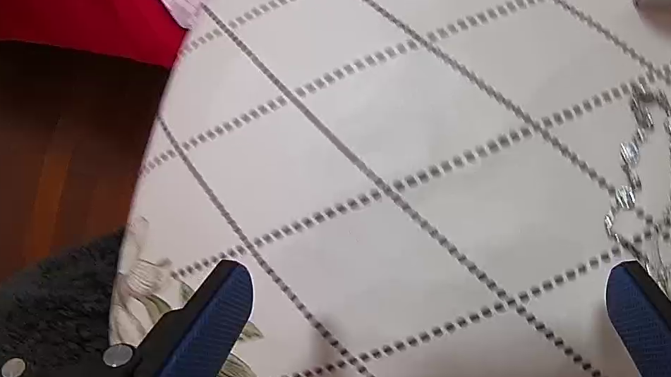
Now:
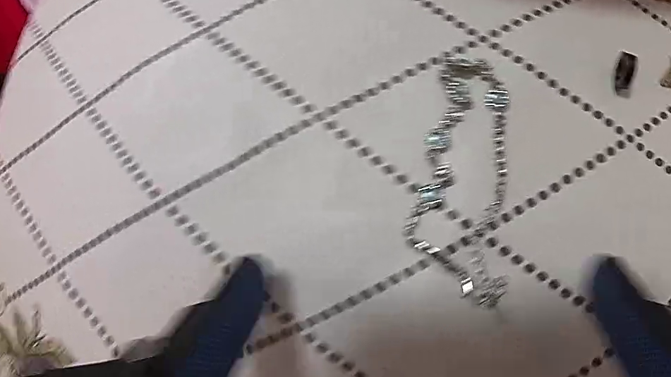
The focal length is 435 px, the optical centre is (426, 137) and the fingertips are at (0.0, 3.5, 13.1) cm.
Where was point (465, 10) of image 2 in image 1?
[644, 48]
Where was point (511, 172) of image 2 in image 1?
out of view
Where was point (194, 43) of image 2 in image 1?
[411, 49]
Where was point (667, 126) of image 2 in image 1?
out of view
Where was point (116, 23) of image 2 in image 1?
[320, 22]
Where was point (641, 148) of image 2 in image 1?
out of view
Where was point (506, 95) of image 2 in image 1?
out of view
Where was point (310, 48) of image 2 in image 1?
[524, 67]
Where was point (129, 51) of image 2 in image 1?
[339, 50]
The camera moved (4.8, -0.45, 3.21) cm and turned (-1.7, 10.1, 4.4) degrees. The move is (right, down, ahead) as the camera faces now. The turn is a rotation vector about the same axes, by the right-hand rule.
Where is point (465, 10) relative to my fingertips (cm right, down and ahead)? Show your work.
In image 1: (644, 48)
Lens distortion: too large to triangulate
Estimated depth ≈ 15.5 cm
Right of the camera ≈ 1.4 cm
Down from the camera ≈ -4.7 cm
Offset = (right, down, depth) - fingertips = (1.4, -4.7, 15.5) - (0.0, 3.5, 13.1) = (1.4, -8.2, 2.4) cm
Would the fingertips close on that exact spot? no
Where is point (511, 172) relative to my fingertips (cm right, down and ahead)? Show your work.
In image 1: out of view, so can't triangulate
Estimated depth ≈ 13.7 cm
Right of the camera = (x - centre x) · depth / focal length = (511 - 426) · 13.7 / 435 = 2.7 cm
Down from the camera = (y - centre y) · depth / focal length = (172 - 137) · 13.7 / 435 = 1.1 cm
Offset = (right, down, depth) - fingertips = (2.7, 1.1, 13.7) - (0.0, 3.5, 13.1) = (2.7, -2.4, 0.6) cm
Would the fingertips close on that exact spot? no
